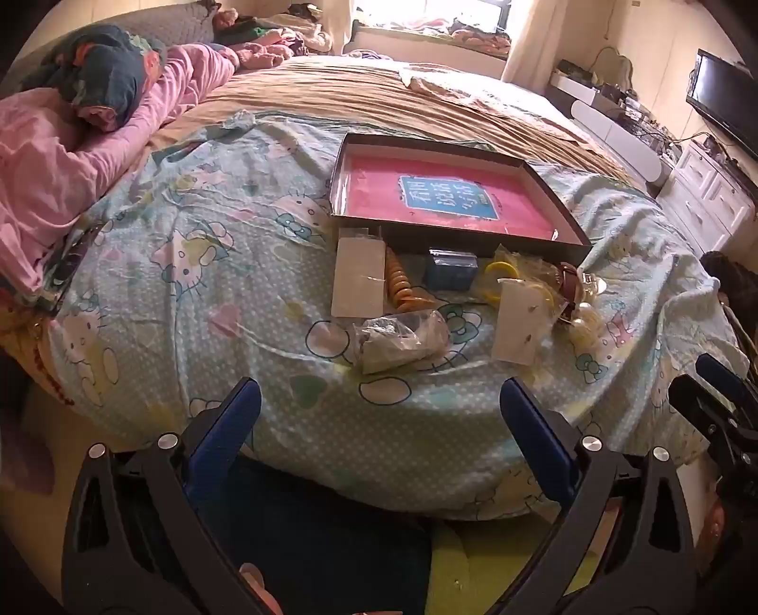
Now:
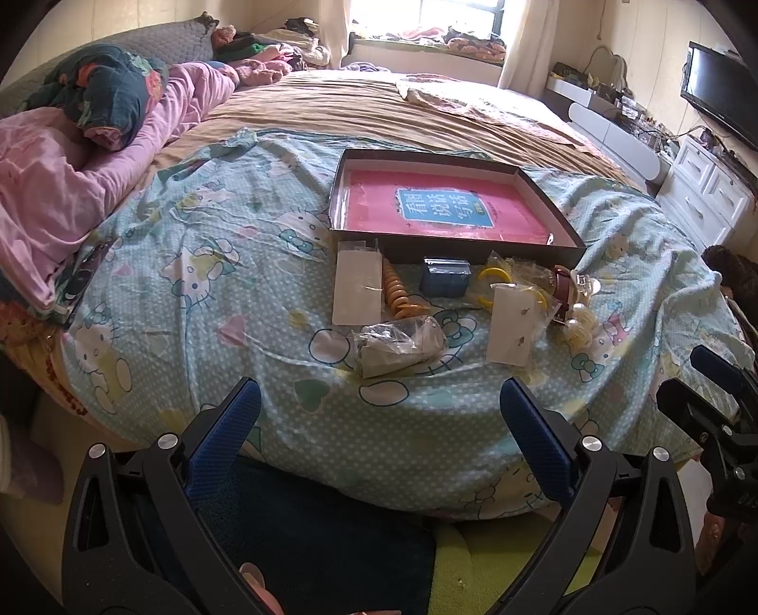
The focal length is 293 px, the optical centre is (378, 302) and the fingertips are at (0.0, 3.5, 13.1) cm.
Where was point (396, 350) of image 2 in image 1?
[399, 346]
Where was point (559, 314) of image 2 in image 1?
[566, 313]
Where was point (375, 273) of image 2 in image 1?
[378, 263]
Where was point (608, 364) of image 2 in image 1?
[612, 366]
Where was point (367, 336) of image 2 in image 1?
[370, 330]
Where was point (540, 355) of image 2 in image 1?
[545, 354]
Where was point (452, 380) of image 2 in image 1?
[456, 378]
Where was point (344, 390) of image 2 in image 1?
[343, 387]
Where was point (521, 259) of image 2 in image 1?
[527, 254]
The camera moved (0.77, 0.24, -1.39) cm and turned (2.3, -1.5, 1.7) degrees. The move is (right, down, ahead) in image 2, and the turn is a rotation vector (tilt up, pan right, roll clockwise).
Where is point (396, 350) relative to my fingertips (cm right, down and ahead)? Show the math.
In image 1: (399, 346)
Lens distortion: too large to triangulate
Depth by eye ≈ 20.1 cm
Right of the camera = (x - centre x) * depth / focal length = (396 - 378) * 20.1 / 293 = 1.2 cm
Down from the camera = (y - centre y) * depth / focal length = (350 - 302) * 20.1 / 293 = 3.3 cm
From the fingertips = (right, down, depth) - fingertips = (1.2, 3.3, 20.1) - (0.0, 3.5, 13.1) = (1.2, -0.2, 7.0) cm
Is that point where the fingertips would close? no
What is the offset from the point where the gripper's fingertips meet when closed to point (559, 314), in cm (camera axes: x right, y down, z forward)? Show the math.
In image 1: (566, 313)
Lens distortion: too large to triangulate
Depth by eye ≈ 24.1 cm
Right of the camera ≈ 17.3 cm
Down from the camera ≈ 1.2 cm
From the fingertips = (right, down, depth) - fingertips = (17.3, 1.2, 24.1) - (0.0, 3.5, 13.1) = (17.3, -2.3, 11.0) cm
Is that point where the fingertips would close? no
